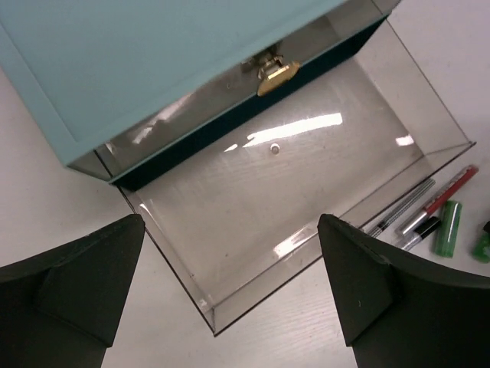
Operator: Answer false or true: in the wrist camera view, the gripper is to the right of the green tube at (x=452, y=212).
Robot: False
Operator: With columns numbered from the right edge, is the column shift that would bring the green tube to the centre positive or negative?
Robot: Positive
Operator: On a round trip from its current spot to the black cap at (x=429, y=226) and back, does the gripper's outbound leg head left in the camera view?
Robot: No
